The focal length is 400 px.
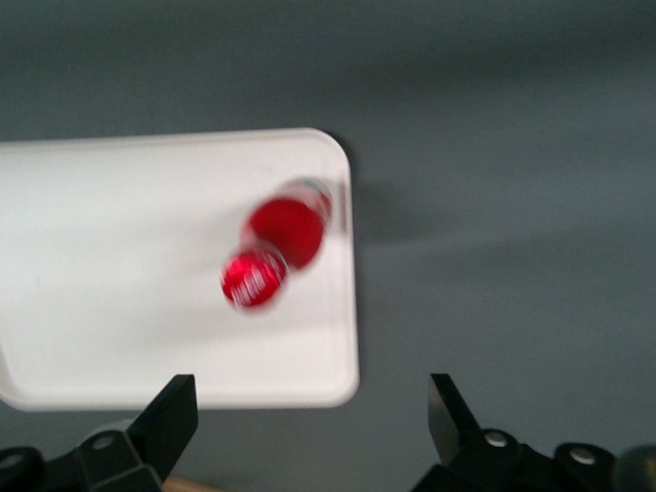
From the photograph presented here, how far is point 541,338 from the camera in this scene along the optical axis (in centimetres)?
37.9

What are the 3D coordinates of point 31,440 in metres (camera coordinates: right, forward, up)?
(-0.335, 0.436, -0.216)

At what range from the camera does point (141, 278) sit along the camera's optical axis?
0.37 m

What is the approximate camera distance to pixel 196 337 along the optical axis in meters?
0.39

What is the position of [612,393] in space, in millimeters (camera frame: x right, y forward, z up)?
(282, 394, -148)

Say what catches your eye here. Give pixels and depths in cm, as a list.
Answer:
- tray (123,257): 36.5 cm
- bottle (276,251): 19.8 cm

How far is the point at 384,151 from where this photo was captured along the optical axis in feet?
1.09

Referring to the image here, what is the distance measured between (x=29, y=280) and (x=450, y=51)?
432 millimetres

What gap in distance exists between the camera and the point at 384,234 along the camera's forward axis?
0.35 m

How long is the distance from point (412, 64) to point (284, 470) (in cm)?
43.1

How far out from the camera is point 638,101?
316mm

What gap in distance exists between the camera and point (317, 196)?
30.3cm

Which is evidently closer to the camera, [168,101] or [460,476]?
[460,476]

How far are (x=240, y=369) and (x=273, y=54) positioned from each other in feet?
0.96

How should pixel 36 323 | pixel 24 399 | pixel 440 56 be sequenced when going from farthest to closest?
pixel 24 399 → pixel 36 323 → pixel 440 56

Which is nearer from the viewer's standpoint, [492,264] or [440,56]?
[440,56]

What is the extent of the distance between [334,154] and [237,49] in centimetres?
11.3

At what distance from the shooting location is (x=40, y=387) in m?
0.41
